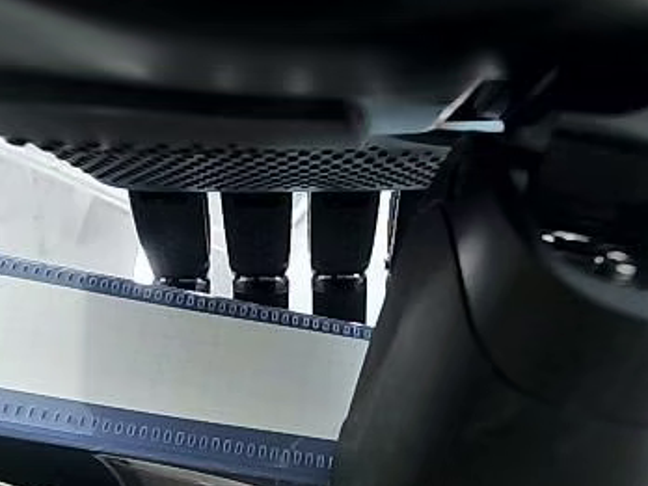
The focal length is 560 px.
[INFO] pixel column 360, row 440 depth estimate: 3 inches
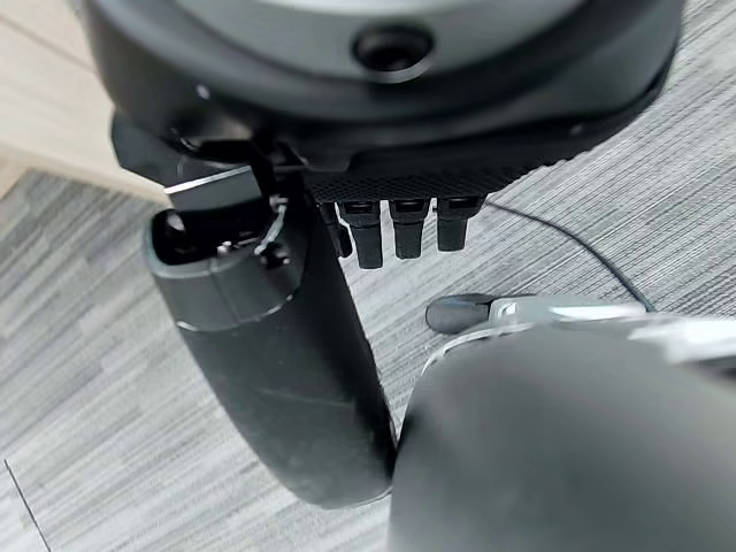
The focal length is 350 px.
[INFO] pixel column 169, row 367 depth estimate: 29 inches
